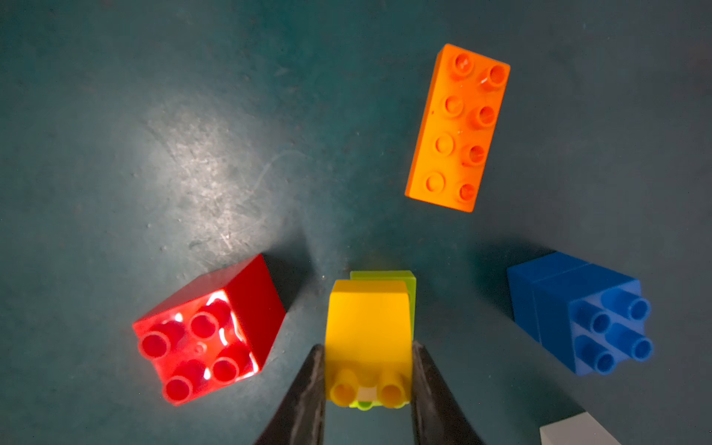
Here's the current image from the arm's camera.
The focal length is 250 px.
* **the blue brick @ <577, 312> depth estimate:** 97 millimeters
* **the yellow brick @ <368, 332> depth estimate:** 94 millimeters
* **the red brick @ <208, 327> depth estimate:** 82 millimeters
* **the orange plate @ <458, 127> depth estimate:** 111 millimeters
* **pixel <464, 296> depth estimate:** 138 millimeters
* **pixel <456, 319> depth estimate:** 139 millimeters
